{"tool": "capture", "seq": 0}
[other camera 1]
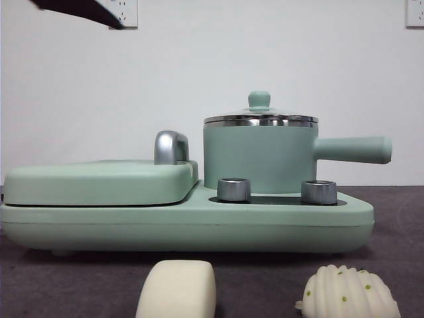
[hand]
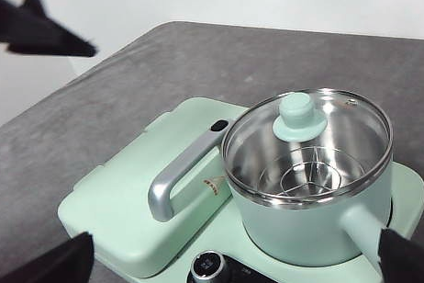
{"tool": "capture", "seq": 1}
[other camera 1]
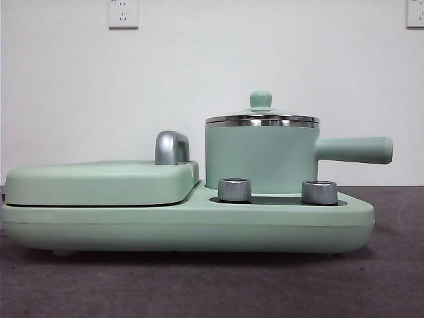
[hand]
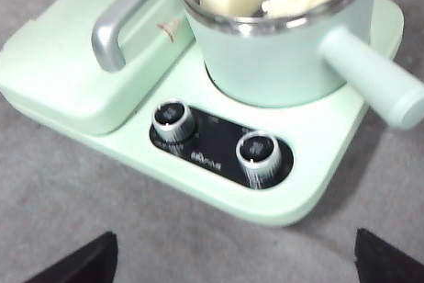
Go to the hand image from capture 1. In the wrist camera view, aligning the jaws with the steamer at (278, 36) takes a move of 1.1 inches right and 1.5 inches up.
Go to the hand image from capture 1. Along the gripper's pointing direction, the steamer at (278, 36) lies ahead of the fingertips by 7.4 inches.
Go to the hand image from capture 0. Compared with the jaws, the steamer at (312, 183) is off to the right.
